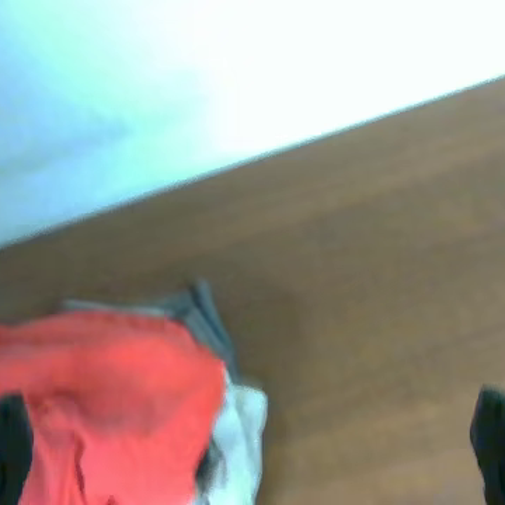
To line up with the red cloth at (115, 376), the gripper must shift left.
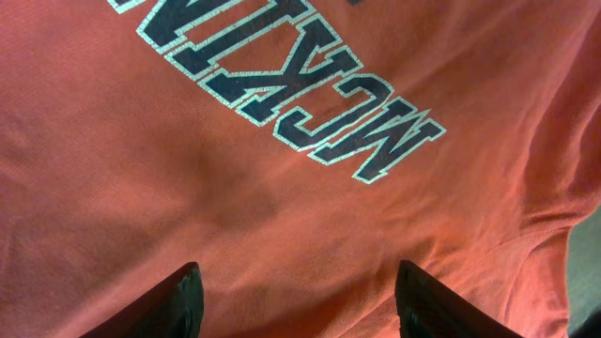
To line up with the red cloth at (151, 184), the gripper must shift left.
